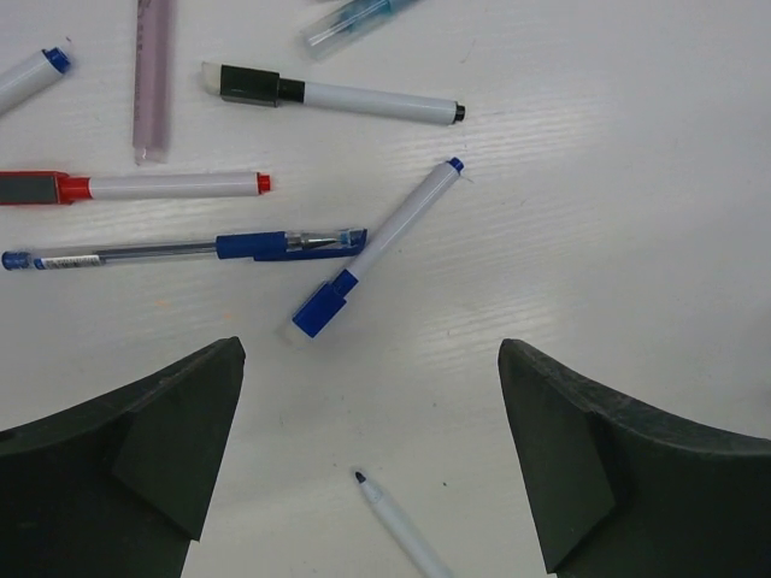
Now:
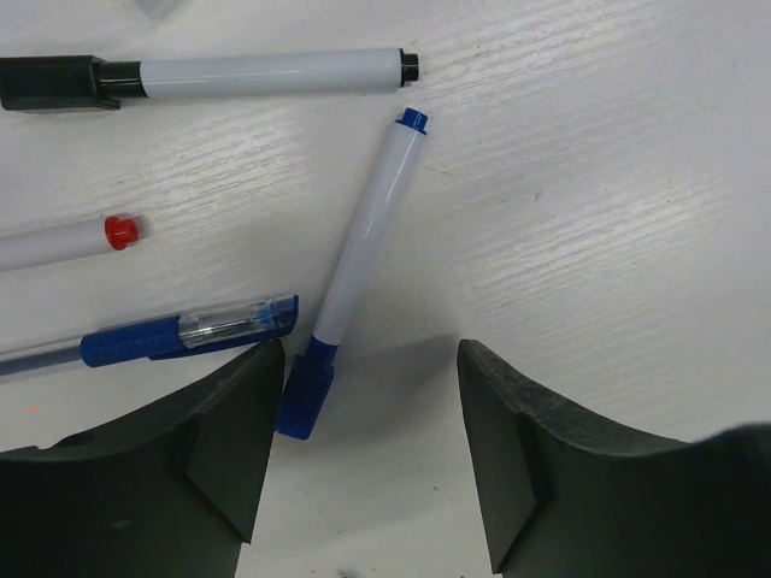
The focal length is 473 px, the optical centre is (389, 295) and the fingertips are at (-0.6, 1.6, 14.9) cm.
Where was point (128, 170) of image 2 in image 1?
[272, 146]
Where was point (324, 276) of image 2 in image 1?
[374, 231]
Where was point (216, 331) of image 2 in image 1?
[310, 243]
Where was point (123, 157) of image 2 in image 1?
[272, 137]
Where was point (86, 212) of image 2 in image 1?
[238, 168]
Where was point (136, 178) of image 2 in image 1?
[276, 152]
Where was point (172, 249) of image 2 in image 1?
[288, 199]
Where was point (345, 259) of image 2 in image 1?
[384, 230]
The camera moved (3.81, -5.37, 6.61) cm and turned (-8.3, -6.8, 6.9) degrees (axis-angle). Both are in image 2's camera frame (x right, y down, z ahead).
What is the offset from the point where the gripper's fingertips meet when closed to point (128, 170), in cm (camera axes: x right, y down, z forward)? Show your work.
Same point in image 1: (272, 146)
Lens distortion: small
Without the rotation = (272, 146) rotated by (8.3, 6.8, -6.9) degrees = (304, 84)
Shift in x = 304 - 128 = 176 px
Pixels from centre = 304 - 389 = -85 px
Depth = (focal length × move right - pixels from centre × move ahead) / shift = (473 × 3.81 - (-85) × 6.61) / 176 = (1802.13 - (-561.85)) / 176 = 2363.98 / 176 = 13.4 cm
Right of the camera = (x - centre x) × depth / focal length = (128 - 389) × 13.4 / 473 = -7.4 cm
Down from the camera = (y - centre y) × depth / focal length = (170 - 295) × 13.4 / 473 = -3.5 cm
From the fingertips = (right, down, depth) - fingertips = (-7.4, -3.5, 13.4) - (-0.6, 1.6, 14.9) = (-6.8, -5.1, -1.5) cm
Is that point where the fingertips would close? no
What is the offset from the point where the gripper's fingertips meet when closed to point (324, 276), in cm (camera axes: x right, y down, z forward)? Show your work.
Same point in image 1: (374, 231)
Lens distortion: small
Without the rotation = (374, 231) rotated by (8.3, 6.8, -6.9) degrees = (419, 158)
Shift in y = 158 - 276 = -118 px
Pixels from centre = 158 - 295 = -137 px
Depth = (focal length × move down - pixels from centre × move ahead) / shift = (473 × (-5.37) - (-137) × 6.61) / (-118) = (-2540.01 - (-905.57)) / (-118) = -1634.44 / (-118) = 13.9 cm
Right of the camera = (x - centre x) × depth / focal length = (324 - 389) × 13.9 / 473 = -1.9 cm
Down from the camera = (y - centre y) × depth / focal length = (276 - 295) × 13.9 / 473 = -0.6 cm
From the fingertips = (right, down, depth) - fingertips = (-1.9, -0.6, 13.9) - (-0.6, 1.6, 14.9) = (-1.3, -2.2, -1.0) cm
Is that point where the fingertips would close? no
